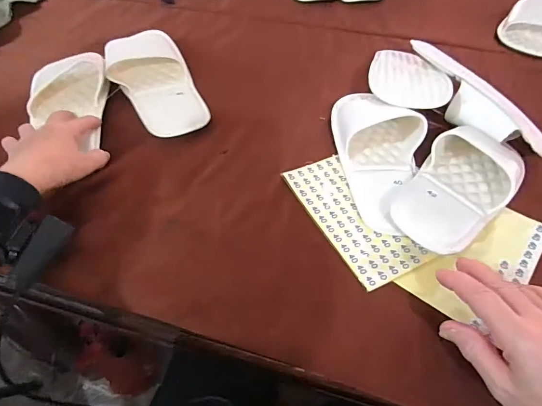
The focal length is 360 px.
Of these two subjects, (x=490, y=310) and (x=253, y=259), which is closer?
(x=490, y=310)

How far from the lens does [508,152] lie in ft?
1.492

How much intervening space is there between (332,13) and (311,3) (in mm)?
62

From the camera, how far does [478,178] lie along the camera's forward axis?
0.447 m

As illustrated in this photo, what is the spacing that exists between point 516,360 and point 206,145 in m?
0.372

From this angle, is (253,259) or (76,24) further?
(76,24)

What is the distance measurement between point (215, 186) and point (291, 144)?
0.387 feet

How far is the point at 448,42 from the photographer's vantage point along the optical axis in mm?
679

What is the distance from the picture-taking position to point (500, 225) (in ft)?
1.379

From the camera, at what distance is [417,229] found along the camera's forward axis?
0.373 metres

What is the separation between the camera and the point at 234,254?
0.368 m

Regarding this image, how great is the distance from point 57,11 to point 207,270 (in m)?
0.659

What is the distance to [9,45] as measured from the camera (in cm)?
59.2

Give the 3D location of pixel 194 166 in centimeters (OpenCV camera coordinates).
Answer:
(-9.6, -4.6, 44.3)

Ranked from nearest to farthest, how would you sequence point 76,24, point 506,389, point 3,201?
point 506,389 → point 3,201 → point 76,24

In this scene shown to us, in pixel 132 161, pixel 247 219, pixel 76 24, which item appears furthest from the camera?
pixel 76 24

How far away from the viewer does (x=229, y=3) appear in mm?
729

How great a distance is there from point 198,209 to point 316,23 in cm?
48.0

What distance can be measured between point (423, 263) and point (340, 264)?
0.084 meters

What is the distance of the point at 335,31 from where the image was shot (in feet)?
2.201

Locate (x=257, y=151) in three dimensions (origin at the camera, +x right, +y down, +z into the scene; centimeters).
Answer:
(-1.8, -6.7, 46.4)

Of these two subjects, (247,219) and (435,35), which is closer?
(247,219)

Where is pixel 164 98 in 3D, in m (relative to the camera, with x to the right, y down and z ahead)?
(-0.154, -0.150, 0.508)
